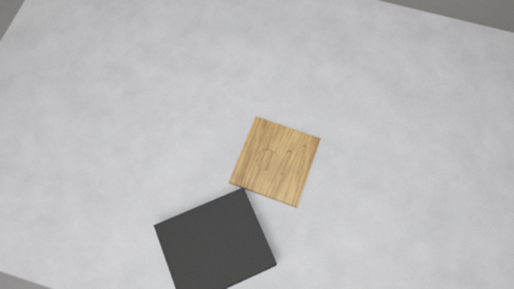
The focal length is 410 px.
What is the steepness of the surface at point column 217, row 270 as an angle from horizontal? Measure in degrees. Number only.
0
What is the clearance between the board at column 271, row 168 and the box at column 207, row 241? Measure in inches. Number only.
0.3
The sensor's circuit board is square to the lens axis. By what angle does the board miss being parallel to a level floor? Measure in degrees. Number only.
20
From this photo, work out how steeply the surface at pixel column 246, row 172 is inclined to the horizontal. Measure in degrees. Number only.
0
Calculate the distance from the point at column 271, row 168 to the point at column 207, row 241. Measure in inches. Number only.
6.7
